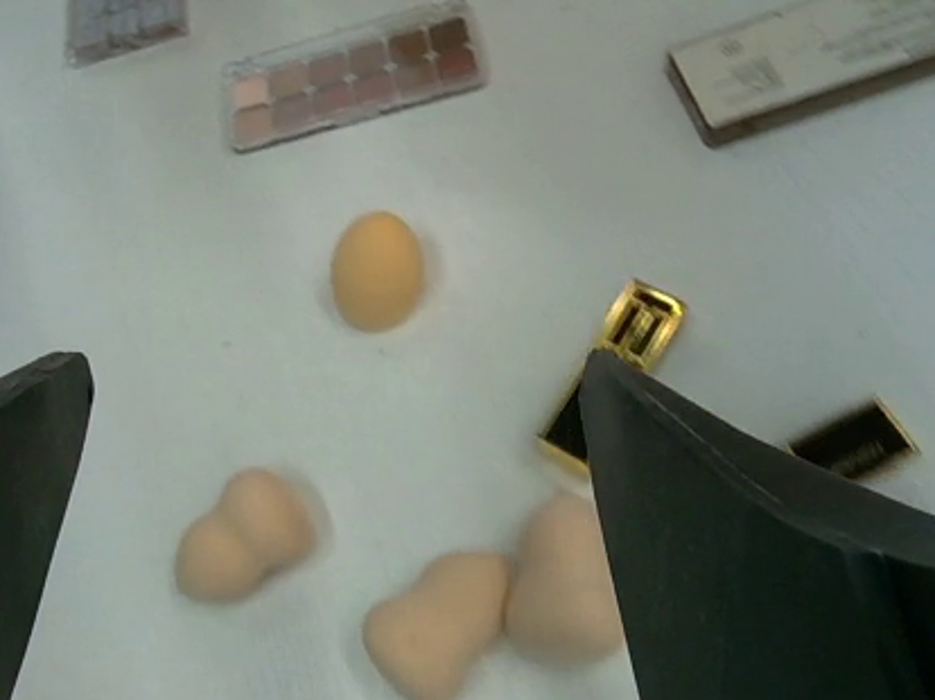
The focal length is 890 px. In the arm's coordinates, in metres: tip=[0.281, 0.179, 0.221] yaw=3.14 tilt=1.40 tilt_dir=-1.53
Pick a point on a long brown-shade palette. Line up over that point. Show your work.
Long brown-shade palette: at (355, 73)
Going straight down, the gripper lands at: (468, 579)
Gap right in the picture ~ -0.047 m
Gap up in the picture ~ 0.248 m
Picture right, in the arm's axes = (cos(yaw), sin(yaw)) = (cos(3.14), sin(3.14)) = (-1.000, 0.002)
Picture up, in the arm's axes = (-sin(yaw), cos(yaw)) = (-0.002, -1.000)
Move = gap right * picture right + gap up * picture up = -0.047 * (-1.000, 0.002) + 0.248 * (-0.002, -1.000) = (0.047, -0.248) m
New position = tip + move = (0.281, 0.179) + (0.047, -0.248) = (0.328, -0.069) m
Distance to move = sqrt(0.047**2 + (-0.248)**2) = 0.252 m
Already lined up (within 0.02 m)? 0.252 >= 0.02, so no
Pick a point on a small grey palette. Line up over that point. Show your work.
Small grey palette: at (127, 3)
Going straight down, the gripper lands at: (468, 579)
Gap right in the picture ~ -0.182 m
Gap up in the picture ~ 0.325 m
Picture right, in the arm's axes = (cos(yaw), sin(yaw)) = (cos(3.14), sin(3.14)) = (-1.000, 0.002)
Picture up, in the arm's axes = (-sin(yaw), cos(yaw)) = (-0.002, -1.000)
Move = gap right * picture right + gap up * picture up = -0.182 * (-1.000, 0.002) + 0.325 * (-0.002, -1.000) = (0.181, -0.325) m
New position = tip + move = (0.281, 0.179) + (0.181, -0.325) = (0.462, -0.146) m
Distance to move = sqrt(0.181**2 + (-0.325)**2) = 0.372 m
Already lined up (within 0.02 m)? 0.372 >= 0.02, so no
